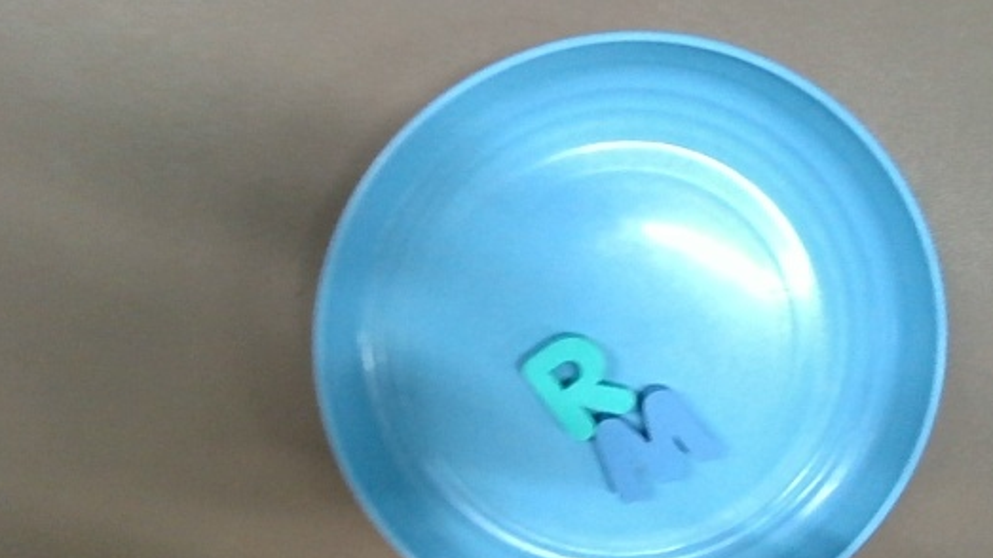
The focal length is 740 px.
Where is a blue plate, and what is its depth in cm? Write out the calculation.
Pixel: (631, 329)
Edge pixels: (316, 318), (944, 347)
Size in the image = √((944 − 316)² + (347 − 318)²) = 629 px
True size ≈ 19.5 cm
Depth = focal length × true size / size in the image = 740 × 19.5 / 629 = 22.9 cm
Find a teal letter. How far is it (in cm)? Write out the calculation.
Pixel: (562, 369)
Edge pixels: (548, 344), (600, 414)
Size in the image = √((600 − 548)² + (414 − 344)²) = 87 px
True size ≈ 2.9 cm
Depth = focal length × true size / size in the image = 740 × 2.9 / 87 = 24.7 cm
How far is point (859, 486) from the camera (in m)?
0.24
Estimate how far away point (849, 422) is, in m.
0.25
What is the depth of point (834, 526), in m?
0.24
